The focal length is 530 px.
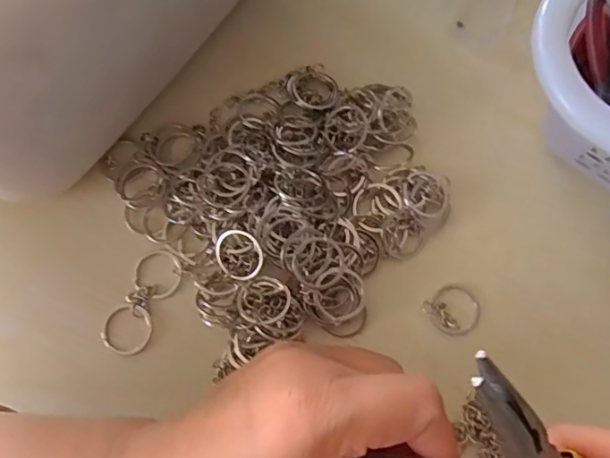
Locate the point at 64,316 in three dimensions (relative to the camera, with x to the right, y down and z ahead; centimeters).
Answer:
(-11.9, 4.3, 26.5)

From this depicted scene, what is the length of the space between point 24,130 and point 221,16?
12.4 centimetres

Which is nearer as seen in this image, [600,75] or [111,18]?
[111,18]

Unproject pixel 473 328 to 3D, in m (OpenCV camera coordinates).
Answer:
(0.081, 0.048, 0.258)

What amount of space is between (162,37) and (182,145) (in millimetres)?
61

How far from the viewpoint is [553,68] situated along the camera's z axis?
20.7 cm

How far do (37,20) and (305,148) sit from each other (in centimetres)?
13.6

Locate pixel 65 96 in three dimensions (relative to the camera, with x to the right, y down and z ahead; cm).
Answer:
(-9.4, -5.2, 20.9)

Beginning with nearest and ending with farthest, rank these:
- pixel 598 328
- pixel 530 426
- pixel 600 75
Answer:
1. pixel 530 426
2. pixel 600 75
3. pixel 598 328

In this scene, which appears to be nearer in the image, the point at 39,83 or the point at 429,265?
the point at 39,83

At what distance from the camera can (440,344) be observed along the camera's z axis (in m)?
0.257

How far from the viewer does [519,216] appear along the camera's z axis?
26.7cm

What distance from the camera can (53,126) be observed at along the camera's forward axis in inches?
8.60

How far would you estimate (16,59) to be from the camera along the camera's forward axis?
0.173 metres

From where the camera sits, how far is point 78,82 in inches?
8.21

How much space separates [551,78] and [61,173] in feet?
0.715

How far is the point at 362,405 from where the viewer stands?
155 mm

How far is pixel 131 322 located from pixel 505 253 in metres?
0.187

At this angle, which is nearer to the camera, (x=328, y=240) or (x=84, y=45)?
(x=84, y=45)

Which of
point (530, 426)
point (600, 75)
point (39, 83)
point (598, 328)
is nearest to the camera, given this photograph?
point (530, 426)

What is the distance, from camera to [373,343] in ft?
0.845

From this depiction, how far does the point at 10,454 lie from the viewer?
7.45 inches

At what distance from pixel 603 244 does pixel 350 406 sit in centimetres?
17.8
